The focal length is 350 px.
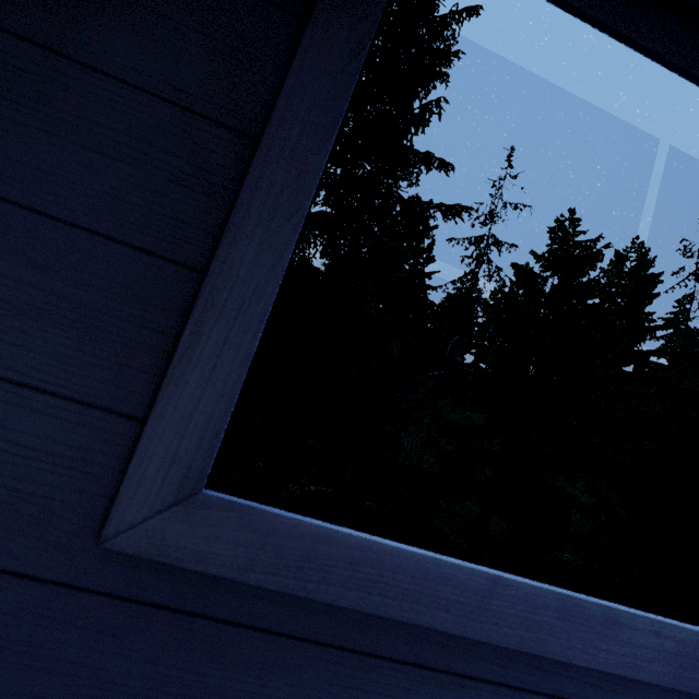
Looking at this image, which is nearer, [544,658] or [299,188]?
[299,188]

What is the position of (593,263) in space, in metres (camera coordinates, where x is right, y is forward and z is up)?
(8.27, 11.84, 2.91)

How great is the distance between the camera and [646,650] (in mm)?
563

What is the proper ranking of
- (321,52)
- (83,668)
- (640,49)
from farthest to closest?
(640,49)
(321,52)
(83,668)

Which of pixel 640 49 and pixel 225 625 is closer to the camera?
pixel 225 625

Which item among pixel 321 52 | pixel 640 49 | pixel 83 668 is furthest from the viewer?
pixel 640 49

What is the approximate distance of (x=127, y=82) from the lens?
501 mm

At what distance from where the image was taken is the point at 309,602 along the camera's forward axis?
1.63ft

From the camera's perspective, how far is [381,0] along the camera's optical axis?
0.56 metres

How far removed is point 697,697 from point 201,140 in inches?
47.8

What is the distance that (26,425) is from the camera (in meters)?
0.45

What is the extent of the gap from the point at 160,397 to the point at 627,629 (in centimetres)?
80

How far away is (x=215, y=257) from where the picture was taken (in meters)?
0.49

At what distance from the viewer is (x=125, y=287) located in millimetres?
482

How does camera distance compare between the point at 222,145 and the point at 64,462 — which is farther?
the point at 222,145

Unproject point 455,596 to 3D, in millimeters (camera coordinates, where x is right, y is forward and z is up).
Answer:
(157, 515, -364)

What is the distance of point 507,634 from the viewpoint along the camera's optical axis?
0.52 m

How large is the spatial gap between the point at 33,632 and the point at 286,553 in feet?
1.05

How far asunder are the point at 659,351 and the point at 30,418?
33237 mm

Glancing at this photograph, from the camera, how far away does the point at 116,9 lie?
1.66 ft

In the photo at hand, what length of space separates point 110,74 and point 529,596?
0.99 metres

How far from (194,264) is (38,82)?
1.05 feet

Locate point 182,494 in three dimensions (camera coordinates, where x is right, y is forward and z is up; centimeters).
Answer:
(-22, 46, -19)
